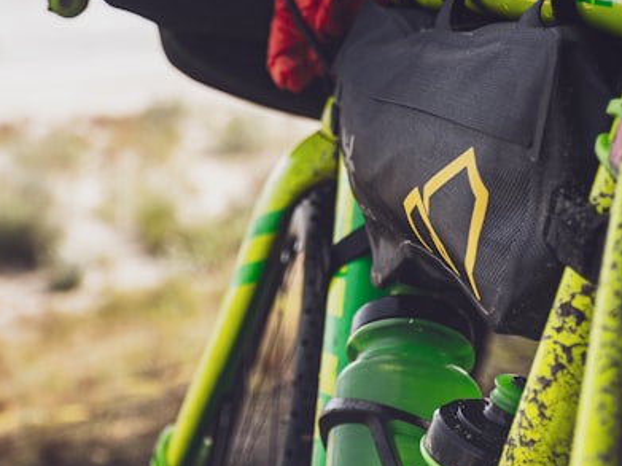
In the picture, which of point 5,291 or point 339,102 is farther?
point 5,291

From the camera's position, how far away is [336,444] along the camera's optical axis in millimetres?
1429

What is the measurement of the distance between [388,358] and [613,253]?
0.73m

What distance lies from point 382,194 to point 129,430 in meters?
2.72

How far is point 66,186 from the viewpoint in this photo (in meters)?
9.65

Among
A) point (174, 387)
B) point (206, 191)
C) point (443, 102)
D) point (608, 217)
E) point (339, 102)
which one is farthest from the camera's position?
point (206, 191)

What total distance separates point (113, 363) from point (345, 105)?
3.97 metres

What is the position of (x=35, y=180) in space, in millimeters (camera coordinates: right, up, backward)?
(-2258, 432, -9044)

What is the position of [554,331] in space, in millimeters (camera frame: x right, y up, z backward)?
(176, -71, -819)

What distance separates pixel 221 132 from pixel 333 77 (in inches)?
395

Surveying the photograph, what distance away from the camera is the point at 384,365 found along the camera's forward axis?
4.70 feet

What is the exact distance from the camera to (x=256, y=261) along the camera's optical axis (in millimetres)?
1821

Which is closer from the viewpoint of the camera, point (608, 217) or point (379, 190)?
point (608, 217)

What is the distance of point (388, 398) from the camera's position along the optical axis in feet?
4.61

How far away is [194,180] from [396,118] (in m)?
9.27

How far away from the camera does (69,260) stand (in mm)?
7728

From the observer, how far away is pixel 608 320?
0.71 m

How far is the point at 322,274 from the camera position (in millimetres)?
1722

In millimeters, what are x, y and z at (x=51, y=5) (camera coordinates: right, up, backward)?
(-375, 329, -1580)

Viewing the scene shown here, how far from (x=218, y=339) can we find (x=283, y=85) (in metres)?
0.50

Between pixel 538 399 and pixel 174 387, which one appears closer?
pixel 538 399

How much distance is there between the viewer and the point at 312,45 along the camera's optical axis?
144cm

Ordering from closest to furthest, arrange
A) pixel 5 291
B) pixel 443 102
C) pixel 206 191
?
1. pixel 443 102
2. pixel 5 291
3. pixel 206 191
